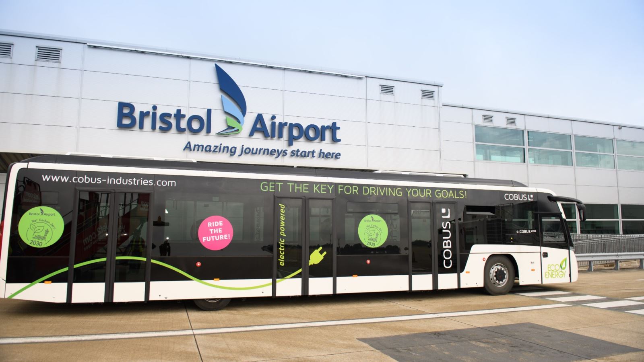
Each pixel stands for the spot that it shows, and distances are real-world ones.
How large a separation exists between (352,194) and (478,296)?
15.4ft

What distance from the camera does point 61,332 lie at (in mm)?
6816

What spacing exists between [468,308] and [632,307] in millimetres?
3862

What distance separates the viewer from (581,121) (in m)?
26.4

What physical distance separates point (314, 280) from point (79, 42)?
1528cm

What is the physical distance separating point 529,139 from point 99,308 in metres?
24.4

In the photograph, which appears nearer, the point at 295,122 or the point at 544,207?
the point at 544,207

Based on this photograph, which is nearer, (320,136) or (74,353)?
(74,353)

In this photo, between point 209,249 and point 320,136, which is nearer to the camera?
point 209,249

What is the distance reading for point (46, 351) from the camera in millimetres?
5684

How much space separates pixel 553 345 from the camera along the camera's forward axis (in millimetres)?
6457

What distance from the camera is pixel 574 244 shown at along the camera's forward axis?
65.2ft

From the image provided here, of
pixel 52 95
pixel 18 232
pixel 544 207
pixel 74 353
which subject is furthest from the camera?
pixel 52 95

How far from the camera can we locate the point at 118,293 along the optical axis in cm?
798

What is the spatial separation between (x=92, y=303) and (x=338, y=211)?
5.59 meters

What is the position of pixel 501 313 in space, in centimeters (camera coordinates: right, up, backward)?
(389, -289, -884)

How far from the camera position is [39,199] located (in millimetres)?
7824

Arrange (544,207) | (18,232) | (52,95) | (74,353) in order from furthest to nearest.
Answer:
(52,95) → (544,207) → (18,232) → (74,353)

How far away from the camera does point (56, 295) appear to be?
7730 mm

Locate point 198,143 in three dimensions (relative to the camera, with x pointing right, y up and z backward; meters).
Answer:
(-5.50, 1.66, -18.17)

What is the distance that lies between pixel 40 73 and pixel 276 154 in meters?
10.3

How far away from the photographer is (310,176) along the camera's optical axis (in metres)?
9.59

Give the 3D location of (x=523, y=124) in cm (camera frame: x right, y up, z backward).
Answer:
(1222, 341, -2477)
